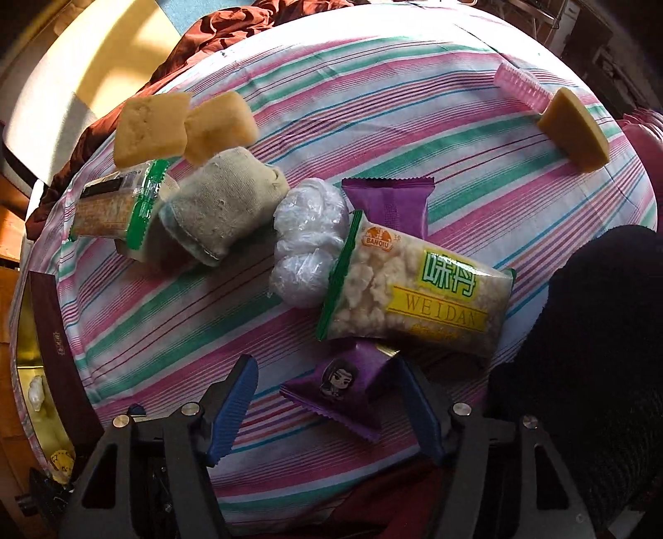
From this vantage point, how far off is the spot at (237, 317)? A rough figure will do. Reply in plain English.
I'd say 0.16 m.
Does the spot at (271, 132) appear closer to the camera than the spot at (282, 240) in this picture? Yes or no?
no
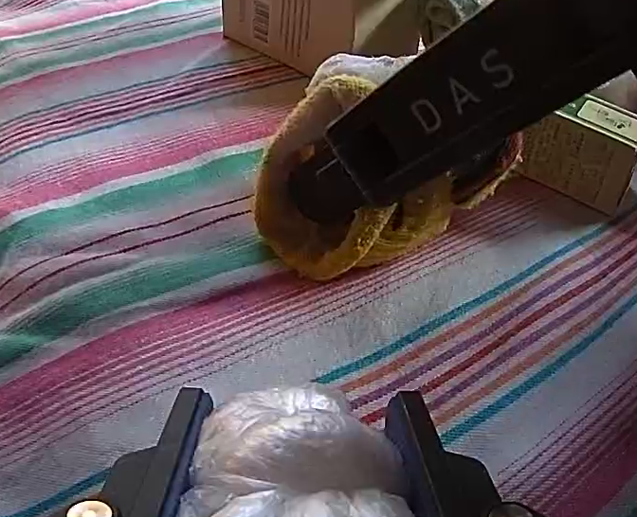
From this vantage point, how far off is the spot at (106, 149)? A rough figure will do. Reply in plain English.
I'd say 0.22 m.
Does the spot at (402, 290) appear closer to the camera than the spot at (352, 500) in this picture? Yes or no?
no
